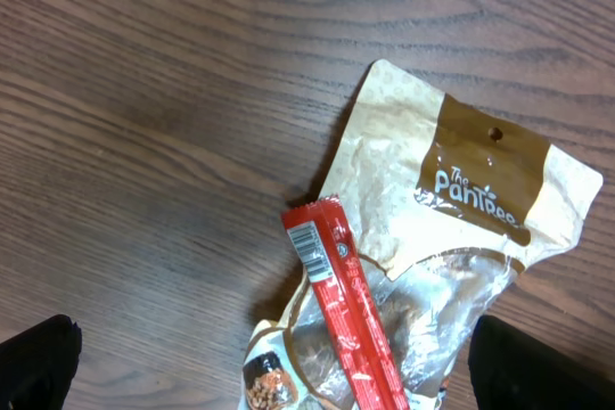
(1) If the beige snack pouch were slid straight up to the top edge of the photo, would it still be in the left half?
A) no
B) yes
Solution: A
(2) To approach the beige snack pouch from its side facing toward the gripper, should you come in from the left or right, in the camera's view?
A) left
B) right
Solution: A
